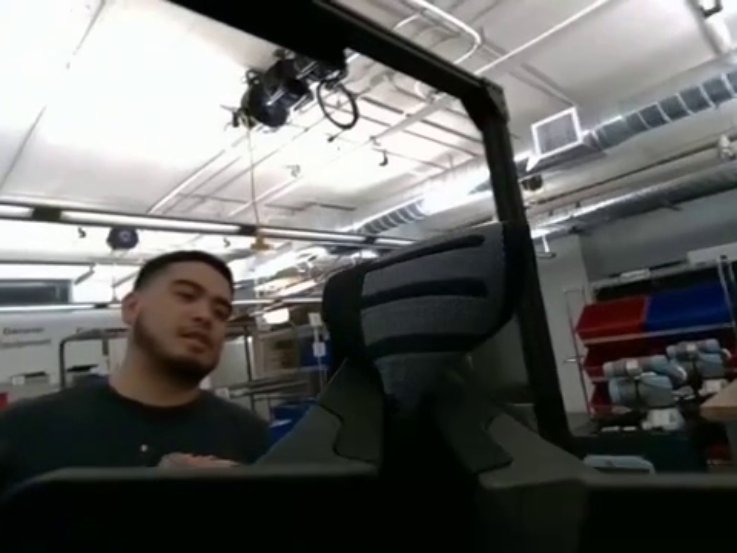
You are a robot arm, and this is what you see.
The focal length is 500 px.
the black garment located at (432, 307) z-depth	0.092 meters
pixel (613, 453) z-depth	2.497 meters
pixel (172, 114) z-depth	3.289 meters
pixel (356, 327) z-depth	0.097 meters
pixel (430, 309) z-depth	0.092 meters
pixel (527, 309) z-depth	0.772 meters
